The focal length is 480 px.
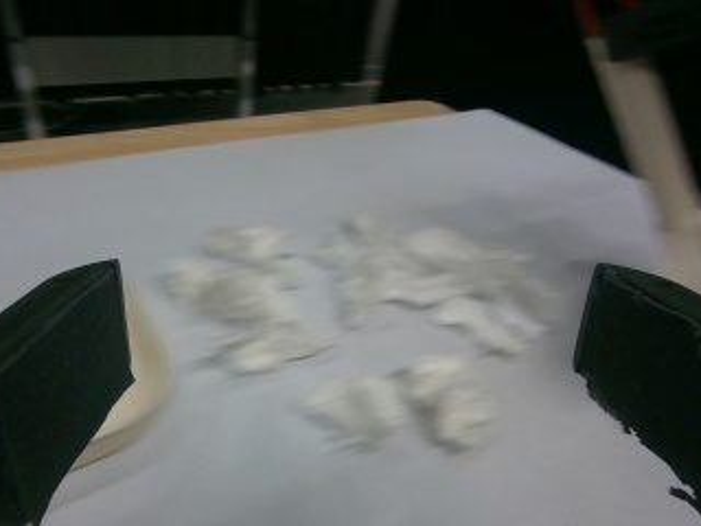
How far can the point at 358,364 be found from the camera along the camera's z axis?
9.98 inches

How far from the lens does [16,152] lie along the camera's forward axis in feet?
1.314

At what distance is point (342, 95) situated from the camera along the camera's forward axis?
2627mm

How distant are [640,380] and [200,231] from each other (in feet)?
0.946

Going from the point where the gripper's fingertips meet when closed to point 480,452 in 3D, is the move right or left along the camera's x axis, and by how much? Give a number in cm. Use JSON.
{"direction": "right", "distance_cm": 6.1}

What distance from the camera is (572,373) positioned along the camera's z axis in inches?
10.98

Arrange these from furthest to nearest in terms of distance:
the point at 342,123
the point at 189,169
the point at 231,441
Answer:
1. the point at 342,123
2. the point at 189,169
3. the point at 231,441

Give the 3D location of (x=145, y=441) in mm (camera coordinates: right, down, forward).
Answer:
(-87, 76, 195)

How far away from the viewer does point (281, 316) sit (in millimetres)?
270

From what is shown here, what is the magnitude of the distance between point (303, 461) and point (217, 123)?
423 mm

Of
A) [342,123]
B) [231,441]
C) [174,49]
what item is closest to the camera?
[231,441]

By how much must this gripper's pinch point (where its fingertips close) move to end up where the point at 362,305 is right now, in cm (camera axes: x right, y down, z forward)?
(0.8, 1.8, 17.8)

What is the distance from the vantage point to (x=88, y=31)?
57.10 inches

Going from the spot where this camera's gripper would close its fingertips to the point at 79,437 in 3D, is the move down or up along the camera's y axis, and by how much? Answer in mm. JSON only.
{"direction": "down", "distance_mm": 20}

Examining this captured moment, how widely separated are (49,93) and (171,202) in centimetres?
159.1

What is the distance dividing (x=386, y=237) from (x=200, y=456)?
0.669 ft

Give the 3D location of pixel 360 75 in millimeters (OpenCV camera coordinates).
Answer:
(50, -1045, 2665)

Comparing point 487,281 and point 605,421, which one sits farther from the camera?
point 487,281

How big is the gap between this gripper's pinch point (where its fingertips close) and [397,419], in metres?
0.137

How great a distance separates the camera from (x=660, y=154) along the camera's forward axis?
267 mm

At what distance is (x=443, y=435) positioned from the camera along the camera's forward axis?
228 mm

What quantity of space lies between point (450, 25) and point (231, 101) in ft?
3.228

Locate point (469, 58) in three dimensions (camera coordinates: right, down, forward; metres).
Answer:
(0.325, -0.563, 1.338)

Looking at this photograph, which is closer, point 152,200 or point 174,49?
point 152,200

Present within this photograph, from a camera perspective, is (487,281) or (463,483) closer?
(463,483)

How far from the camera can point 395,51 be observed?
62.69 inches

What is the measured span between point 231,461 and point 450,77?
1.409m
